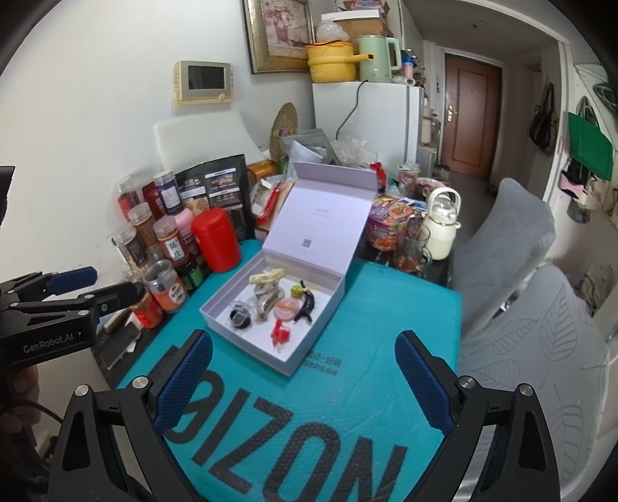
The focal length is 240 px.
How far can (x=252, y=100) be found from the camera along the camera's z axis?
760mm

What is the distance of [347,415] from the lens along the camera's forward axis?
1.079 feet

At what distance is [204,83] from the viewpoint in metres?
0.54

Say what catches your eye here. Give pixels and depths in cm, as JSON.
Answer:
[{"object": "counter", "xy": [119, 359], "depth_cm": 41.6}, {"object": "white kettle", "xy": [442, 228], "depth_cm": 51.8}, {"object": "box", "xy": [247, 331], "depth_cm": 47.2}]

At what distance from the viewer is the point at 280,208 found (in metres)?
0.63

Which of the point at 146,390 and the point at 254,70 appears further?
the point at 254,70

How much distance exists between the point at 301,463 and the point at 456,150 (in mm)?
4141

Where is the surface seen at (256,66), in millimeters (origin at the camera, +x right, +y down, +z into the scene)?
(-179, -739, 651)

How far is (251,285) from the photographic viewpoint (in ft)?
1.87

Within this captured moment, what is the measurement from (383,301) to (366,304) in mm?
39

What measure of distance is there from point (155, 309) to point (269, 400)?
35.1cm

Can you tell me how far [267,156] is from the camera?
0.77 m

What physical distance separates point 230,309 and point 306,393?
257 millimetres

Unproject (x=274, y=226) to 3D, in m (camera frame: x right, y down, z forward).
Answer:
(-0.076, -0.092, 0.595)

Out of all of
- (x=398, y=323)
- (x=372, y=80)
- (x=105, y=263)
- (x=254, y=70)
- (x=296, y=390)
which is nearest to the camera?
(x=296, y=390)

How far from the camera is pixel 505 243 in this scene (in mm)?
564

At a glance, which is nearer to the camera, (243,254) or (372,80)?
(243,254)

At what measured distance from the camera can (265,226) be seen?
0.65 metres
